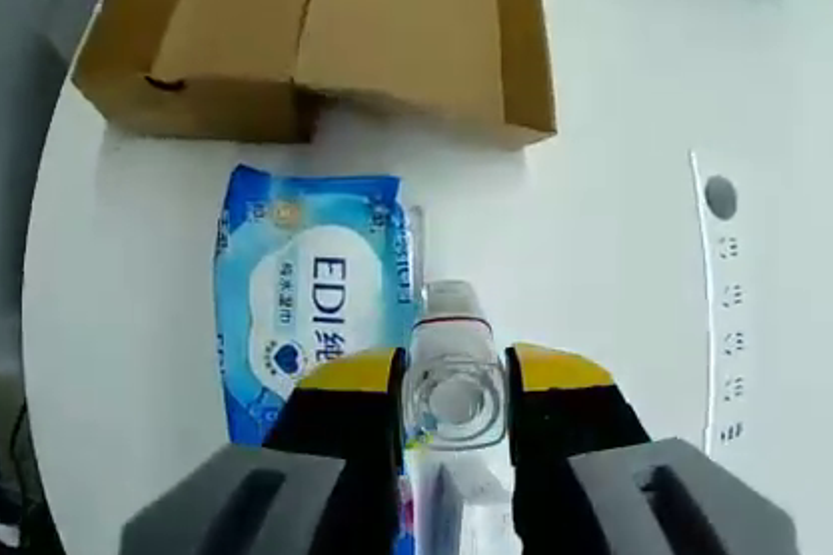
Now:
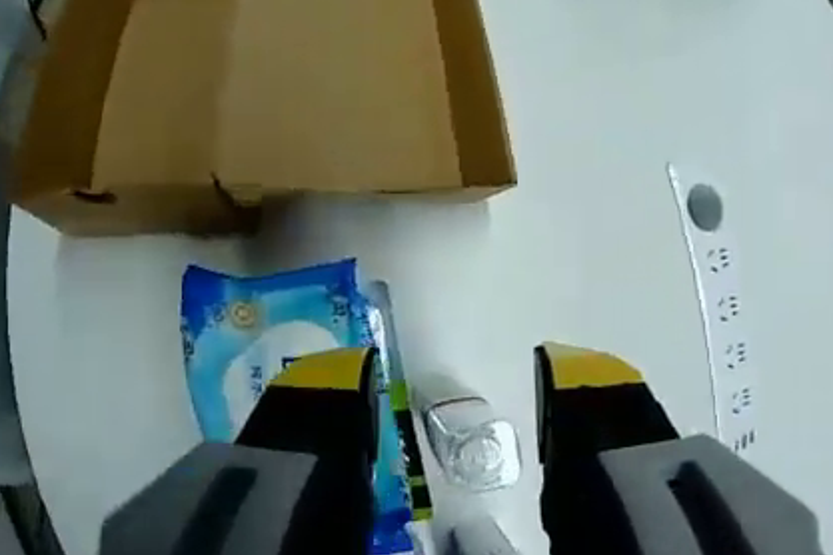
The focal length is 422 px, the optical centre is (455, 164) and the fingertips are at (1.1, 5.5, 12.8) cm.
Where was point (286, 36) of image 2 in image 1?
out of view
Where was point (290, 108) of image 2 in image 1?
[367, 31]
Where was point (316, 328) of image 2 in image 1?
[353, 235]
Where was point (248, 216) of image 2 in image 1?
[306, 126]
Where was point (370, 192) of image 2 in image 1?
[430, 110]
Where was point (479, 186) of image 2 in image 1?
[521, 128]
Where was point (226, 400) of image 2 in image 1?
[250, 296]
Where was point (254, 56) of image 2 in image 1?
out of view
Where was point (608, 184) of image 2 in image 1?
[635, 158]
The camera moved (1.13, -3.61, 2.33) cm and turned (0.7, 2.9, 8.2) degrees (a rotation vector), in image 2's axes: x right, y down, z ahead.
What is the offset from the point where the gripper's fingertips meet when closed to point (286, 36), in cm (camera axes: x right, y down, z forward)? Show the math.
Same point in image 1: out of view, so can't triangulate
Depth ≈ 21.8 cm
Right of the camera ≈ -9.6 cm
Down from the camera ≈ -7.2 cm
Offset = (right, down, depth) − fingertips = (-9.6, -7.2, 21.8) − (1.1, 5.5, 12.8) = (-10.7, -12.7, 9.0) cm
Would the fingertips close on that exact spot? no
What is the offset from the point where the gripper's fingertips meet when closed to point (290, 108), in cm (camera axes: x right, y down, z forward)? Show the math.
Same point in image 1: (367, 31)
Lens distortion: too large to triangulate
Depth ≈ 20.6 cm
Right of the camera ≈ -8.5 cm
Down from the camera ≈ -2.9 cm
Offset = (right, down, depth) − fingertips = (-8.5, -2.9, 20.6) − (1.1, 5.5, 12.8) = (-9.6, -8.4, 7.8) cm
Would the fingertips close on that exact spot? no
